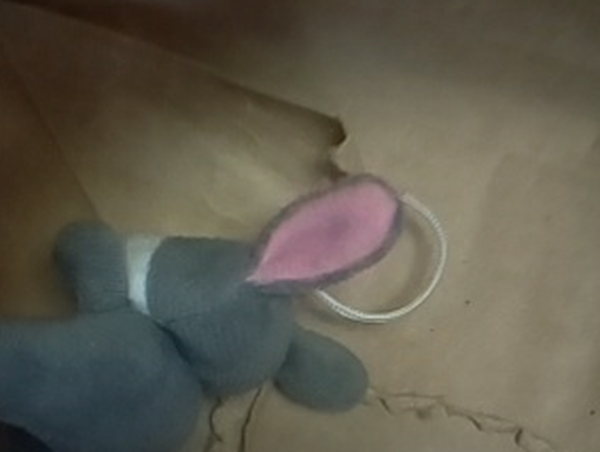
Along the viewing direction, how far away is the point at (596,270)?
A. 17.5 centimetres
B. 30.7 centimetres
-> A.
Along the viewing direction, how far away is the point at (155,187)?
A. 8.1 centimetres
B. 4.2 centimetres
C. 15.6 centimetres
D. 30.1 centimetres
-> C.
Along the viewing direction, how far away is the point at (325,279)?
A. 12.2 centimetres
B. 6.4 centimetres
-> A.
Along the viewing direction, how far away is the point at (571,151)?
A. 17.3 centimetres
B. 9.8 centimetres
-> A.
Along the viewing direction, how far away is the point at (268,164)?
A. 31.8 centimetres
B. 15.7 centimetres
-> B.
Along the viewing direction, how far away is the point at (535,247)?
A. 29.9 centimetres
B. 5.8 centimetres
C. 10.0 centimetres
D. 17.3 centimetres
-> D.
